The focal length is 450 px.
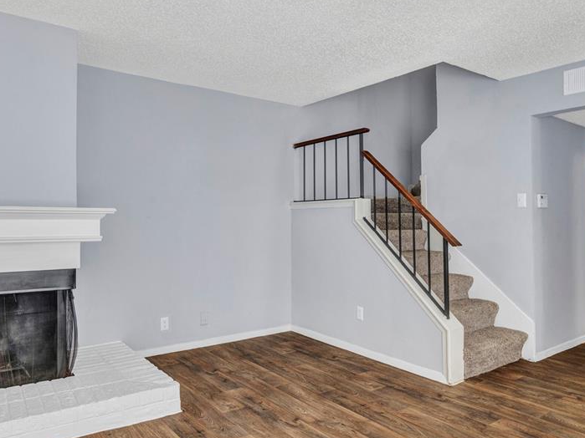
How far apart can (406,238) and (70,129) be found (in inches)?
125

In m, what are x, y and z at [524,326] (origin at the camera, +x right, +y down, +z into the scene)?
(1.99, 0.93, 4.01)

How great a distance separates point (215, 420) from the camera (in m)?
2.70

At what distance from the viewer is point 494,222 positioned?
421cm

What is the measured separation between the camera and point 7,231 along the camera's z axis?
2563 millimetres

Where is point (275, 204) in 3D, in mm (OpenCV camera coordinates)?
(-191, -156, 4894)

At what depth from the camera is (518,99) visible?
403cm

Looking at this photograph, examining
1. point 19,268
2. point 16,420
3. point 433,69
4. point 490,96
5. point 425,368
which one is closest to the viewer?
point 16,420

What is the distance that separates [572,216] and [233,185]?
10.7ft

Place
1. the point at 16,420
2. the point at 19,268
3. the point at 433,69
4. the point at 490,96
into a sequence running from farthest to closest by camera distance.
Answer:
the point at 433,69, the point at 490,96, the point at 19,268, the point at 16,420

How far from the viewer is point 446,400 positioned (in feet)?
10.1

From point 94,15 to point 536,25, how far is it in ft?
9.19

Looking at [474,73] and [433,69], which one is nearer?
[474,73]

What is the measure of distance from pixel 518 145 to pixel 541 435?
2.38m

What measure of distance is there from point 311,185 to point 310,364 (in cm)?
233

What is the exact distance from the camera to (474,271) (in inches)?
171

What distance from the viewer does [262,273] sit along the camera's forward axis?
475 centimetres

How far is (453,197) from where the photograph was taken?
4499 millimetres

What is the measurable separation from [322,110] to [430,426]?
12.3ft

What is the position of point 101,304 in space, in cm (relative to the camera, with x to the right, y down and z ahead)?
(-160, 72, 363)

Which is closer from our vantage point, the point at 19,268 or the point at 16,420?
the point at 16,420

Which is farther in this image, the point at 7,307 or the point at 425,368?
the point at 425,368

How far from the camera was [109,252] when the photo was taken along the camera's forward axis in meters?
3.69
